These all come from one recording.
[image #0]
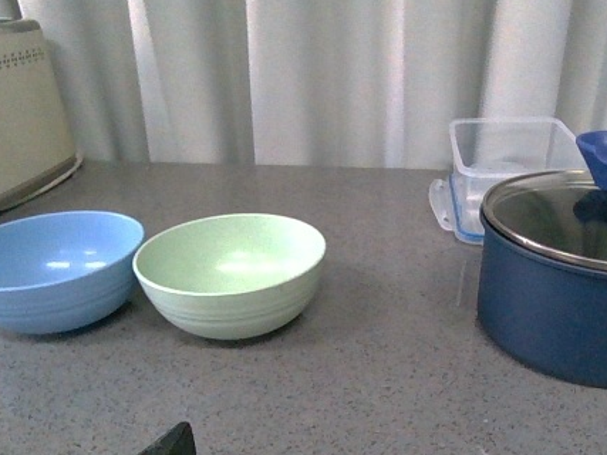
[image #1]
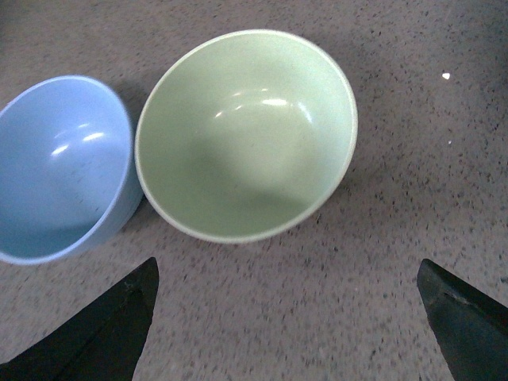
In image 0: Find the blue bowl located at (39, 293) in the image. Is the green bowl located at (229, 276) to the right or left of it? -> right
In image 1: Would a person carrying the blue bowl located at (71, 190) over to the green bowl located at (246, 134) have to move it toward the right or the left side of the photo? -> right
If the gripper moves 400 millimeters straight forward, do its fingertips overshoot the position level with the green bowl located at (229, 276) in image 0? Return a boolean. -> true
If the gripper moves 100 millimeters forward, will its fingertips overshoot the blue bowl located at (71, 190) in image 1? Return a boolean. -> false
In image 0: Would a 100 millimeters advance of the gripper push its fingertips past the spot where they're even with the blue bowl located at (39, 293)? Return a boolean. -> false
